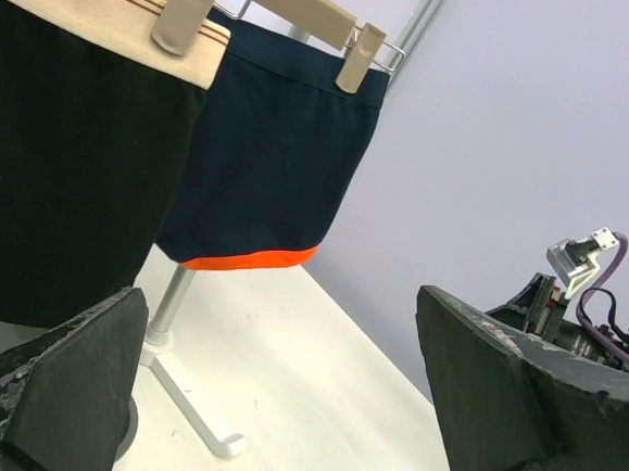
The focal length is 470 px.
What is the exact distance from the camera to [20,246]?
0.876 feet

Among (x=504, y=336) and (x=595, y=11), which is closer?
(x=504, y=336)

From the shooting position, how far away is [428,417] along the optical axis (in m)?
0.826

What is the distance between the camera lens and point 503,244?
0.864 metres

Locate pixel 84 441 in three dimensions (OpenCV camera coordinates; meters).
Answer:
(-0.050, 0.045, 0.099)

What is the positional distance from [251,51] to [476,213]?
25.60 inches

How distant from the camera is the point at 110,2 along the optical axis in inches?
9.16

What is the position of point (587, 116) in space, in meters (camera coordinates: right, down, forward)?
(0.441, -0.193, 0.784)

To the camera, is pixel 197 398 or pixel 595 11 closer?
pixel 197 398

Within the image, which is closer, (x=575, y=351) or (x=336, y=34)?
(x=336, y=34)

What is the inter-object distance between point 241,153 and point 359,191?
27.01 inches

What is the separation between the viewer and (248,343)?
0.734 meters

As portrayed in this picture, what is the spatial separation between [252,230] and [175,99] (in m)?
0.176

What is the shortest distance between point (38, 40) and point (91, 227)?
0.107m

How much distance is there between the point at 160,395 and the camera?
0.562m

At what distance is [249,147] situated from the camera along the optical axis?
38.3cm

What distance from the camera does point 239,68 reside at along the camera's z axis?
13.98 inches

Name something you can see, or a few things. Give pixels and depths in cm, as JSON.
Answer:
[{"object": "clip", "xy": [183, 14], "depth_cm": 24.8}]
